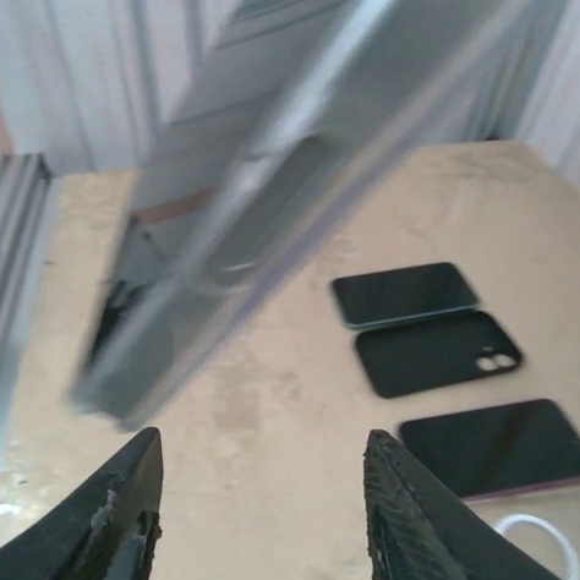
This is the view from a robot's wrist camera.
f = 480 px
Find the real distance, not the image one, between the mint-rimmed black phone at (x=405, y=294) and the purple-rimmed black phone at (x=497, y=447). Use cm.
=> 17.6 cm.
Roughly how far is the mottled tan tabletop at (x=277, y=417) from the matte black case at (x=436, y=353) in the actual scene? Use cm.
=> 16.7 cm.
how long is the mint-rimmed black phone at (x=405, y=294)
Use cm.
=> 14.5 cm.
Of the mint-rimmed black phone at (x=405, y=294) and the purple-rimmed black phone at (x=497, y=447), which is a longer way from the camera?
=> The mint-rimmed black phone.
So how far away from us is the mottled tan tabletop in this picture? Use cm.
=> 41.4 cm.
